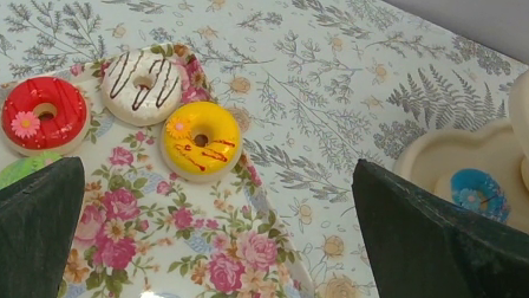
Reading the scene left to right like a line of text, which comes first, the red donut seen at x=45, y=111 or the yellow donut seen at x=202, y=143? the red donut
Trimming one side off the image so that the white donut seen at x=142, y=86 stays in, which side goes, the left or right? right
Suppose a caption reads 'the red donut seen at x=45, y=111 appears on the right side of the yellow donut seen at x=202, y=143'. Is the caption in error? yes
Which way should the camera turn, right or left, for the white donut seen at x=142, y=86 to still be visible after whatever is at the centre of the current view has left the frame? left
